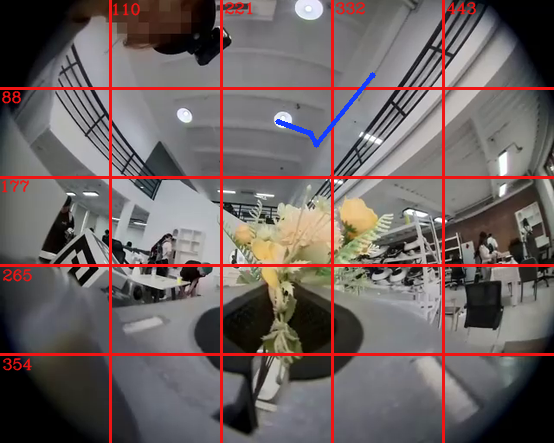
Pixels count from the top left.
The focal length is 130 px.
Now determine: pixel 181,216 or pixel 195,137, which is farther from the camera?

Pixel 195,137.

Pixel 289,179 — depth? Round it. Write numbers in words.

Seven hundred seventy-four centimetres.

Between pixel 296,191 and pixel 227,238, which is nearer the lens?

Pixel 227,238.

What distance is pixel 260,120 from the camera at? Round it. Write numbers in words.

Four hundred forty-five centimetres.

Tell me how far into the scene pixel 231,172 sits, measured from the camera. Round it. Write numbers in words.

Seven hundred twenty-five centimetres.

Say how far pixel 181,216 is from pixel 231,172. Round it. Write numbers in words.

Four hundred fifty-three centimetres.

